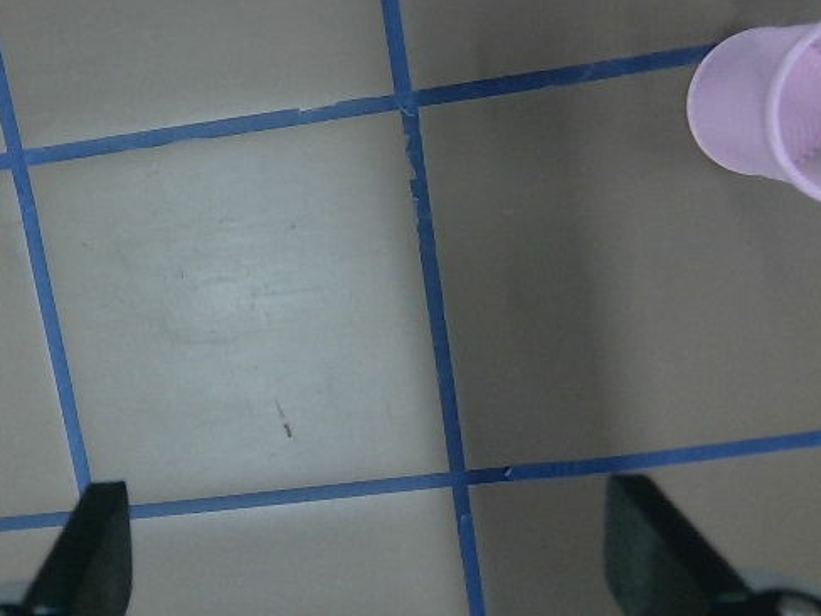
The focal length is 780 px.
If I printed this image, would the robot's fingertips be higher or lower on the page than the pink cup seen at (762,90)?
Lower.
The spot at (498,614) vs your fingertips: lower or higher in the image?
Lower.
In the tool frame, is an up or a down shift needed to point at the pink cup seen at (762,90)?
Up.
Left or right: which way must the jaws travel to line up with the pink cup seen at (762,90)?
Right.
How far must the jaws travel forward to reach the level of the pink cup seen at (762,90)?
21.4 cm.
